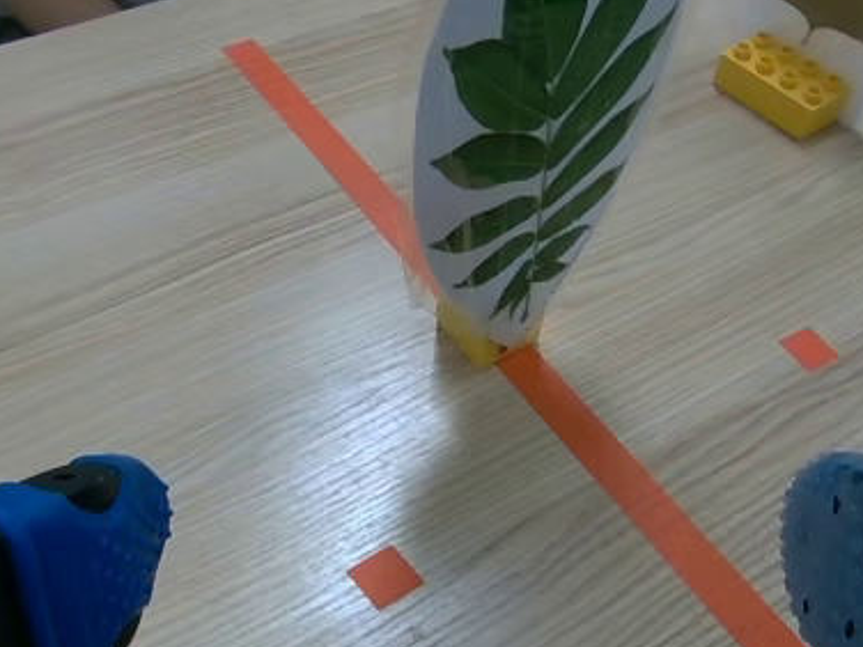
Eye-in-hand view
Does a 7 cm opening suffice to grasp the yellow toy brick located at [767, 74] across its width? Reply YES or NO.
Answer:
YES
